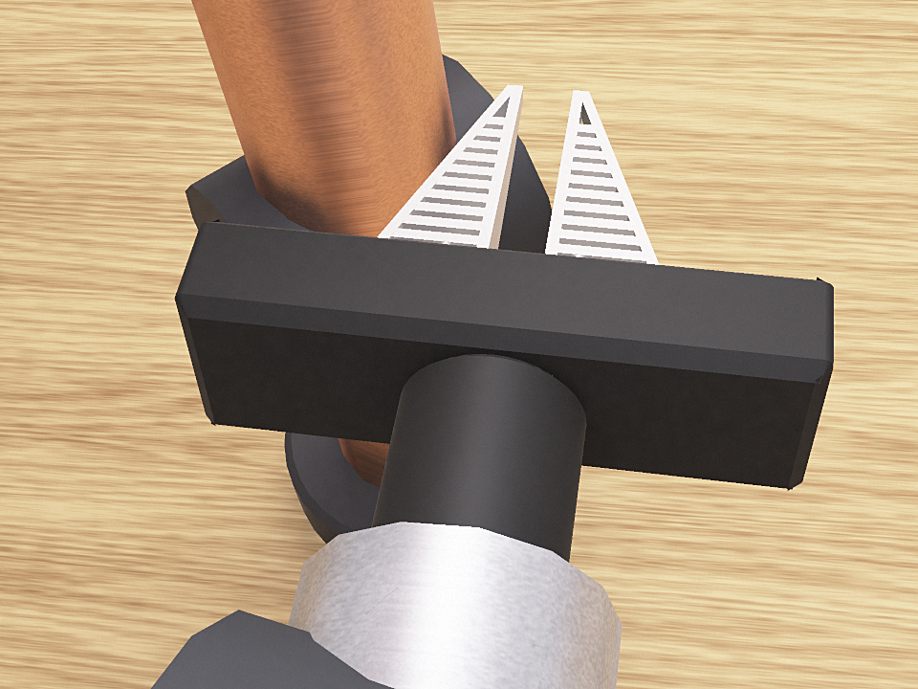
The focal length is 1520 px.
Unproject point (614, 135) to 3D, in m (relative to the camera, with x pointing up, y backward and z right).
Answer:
(0.115, -0.839, 0.086)

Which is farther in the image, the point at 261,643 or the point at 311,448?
the point at 311,448

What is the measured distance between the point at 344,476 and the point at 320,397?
1.014 feet

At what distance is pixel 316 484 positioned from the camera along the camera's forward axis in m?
0.696

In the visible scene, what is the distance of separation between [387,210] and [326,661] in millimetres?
246

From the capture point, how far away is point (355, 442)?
66.3 centimetres

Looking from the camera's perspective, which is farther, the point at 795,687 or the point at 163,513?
the point at 163,513

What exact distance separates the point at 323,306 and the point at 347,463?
1.107 ft

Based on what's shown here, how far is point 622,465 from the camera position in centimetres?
39.5

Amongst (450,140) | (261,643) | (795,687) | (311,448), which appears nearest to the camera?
(261,643)

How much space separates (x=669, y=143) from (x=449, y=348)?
1.614 feet

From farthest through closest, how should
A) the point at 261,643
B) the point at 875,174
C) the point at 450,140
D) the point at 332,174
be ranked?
the point at 875,174 → the point at 450,140 → the point at 332,174 → the point at 261,643

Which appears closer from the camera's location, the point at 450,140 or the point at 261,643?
the point at 261,643

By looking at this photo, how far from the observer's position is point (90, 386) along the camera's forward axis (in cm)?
78.2

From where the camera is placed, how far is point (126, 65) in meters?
0.908

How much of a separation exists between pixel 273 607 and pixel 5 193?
1.021 feet

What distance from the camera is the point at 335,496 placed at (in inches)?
27.23

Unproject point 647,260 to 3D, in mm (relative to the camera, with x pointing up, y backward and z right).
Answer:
(22, -397, 49)

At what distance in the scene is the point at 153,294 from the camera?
81.0 cm

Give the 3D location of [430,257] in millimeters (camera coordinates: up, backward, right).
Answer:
(22, -378, -7)

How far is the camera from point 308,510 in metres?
0.697

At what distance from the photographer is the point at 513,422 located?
0.352 metres

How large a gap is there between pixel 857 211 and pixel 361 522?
0.312 meters
